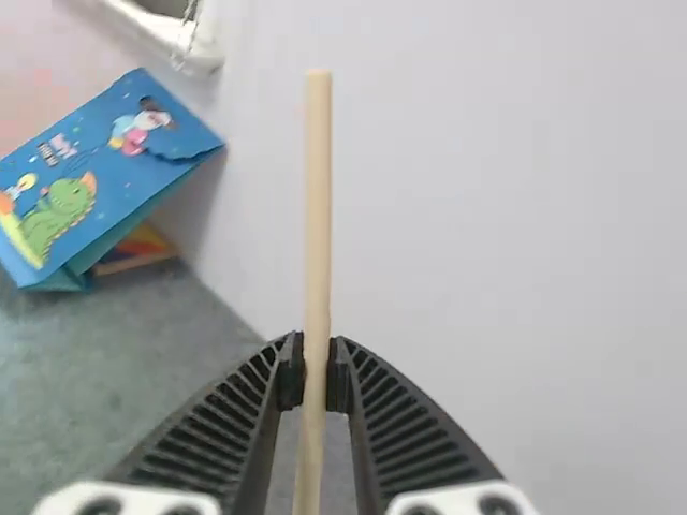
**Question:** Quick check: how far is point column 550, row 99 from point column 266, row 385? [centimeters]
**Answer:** Roughly 36.6 cm.

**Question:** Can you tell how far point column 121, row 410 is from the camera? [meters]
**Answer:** Close to 0.462 m.

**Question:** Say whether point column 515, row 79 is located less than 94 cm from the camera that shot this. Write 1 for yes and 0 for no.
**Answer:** 1

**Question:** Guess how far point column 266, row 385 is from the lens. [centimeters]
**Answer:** I'd say 10.7 cm.

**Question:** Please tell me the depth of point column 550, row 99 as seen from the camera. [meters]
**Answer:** That's 0.388 m.

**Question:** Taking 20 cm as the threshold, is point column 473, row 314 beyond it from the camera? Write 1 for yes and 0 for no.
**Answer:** 1

